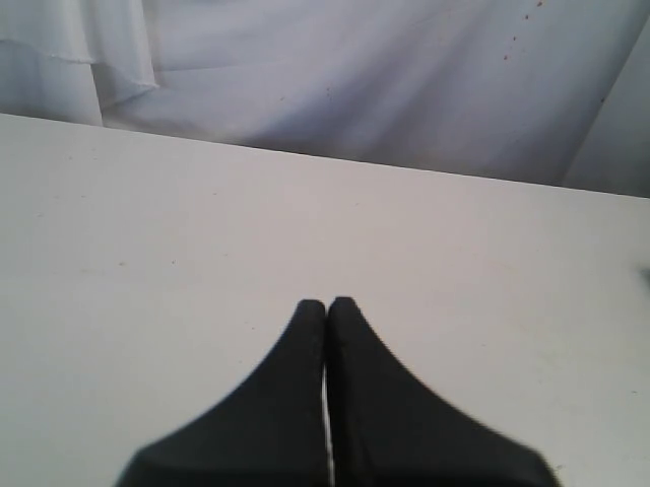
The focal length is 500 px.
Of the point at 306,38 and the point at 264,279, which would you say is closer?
the point at 264,279

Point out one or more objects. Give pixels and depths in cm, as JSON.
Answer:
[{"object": "bare table", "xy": [204, 224], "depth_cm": 50.6}]

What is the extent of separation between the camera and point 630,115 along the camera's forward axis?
82.3cm

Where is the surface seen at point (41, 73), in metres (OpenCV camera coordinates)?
(-0.412, -0.215, 0.737)

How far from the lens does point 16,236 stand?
0.45 meters

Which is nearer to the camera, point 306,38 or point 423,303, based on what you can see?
point 423,303

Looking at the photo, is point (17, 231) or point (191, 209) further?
point (191, 209)

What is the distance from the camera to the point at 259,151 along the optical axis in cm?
68.1

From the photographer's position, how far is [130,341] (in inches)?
14.33

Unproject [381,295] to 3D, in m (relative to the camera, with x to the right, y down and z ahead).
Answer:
(0.052, 0.067, 0.445)

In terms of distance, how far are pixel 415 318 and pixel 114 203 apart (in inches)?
12.84

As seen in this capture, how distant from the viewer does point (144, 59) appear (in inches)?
30.07

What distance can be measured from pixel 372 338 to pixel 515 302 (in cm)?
40.4

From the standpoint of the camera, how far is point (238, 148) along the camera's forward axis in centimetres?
67.8

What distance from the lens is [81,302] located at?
391 millimetres

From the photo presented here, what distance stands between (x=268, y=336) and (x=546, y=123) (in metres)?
0.68

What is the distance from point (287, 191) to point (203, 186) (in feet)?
0.32

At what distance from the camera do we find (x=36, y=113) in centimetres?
77.0
